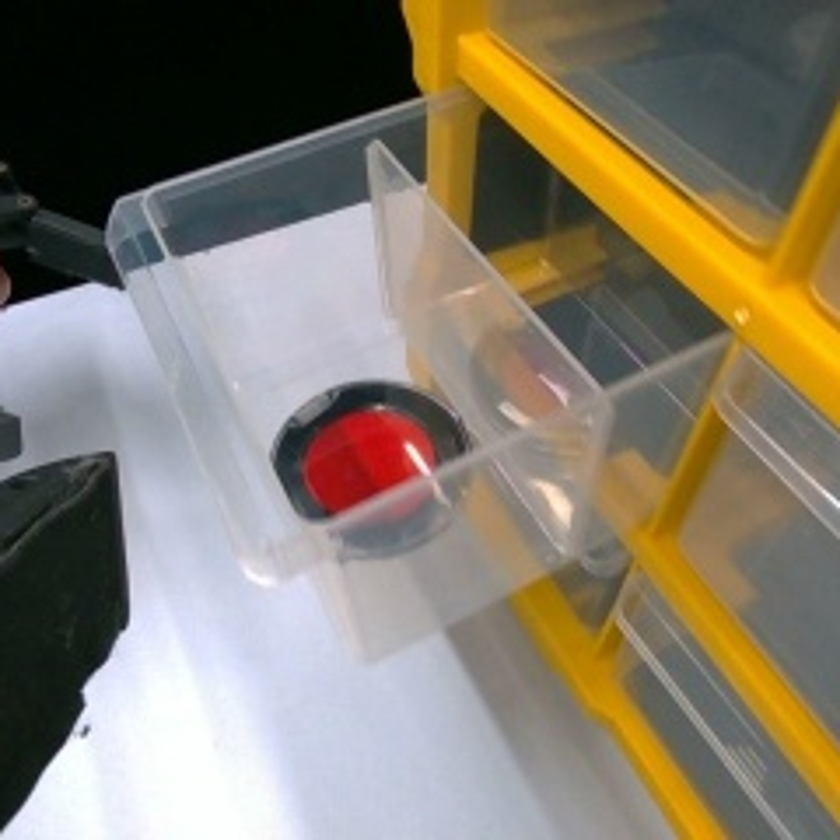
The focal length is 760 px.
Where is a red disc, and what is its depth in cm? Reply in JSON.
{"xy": [372, 449], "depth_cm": 23.3}
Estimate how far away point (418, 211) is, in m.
0.21
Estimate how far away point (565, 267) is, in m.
0.28
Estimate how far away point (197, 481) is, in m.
0.38
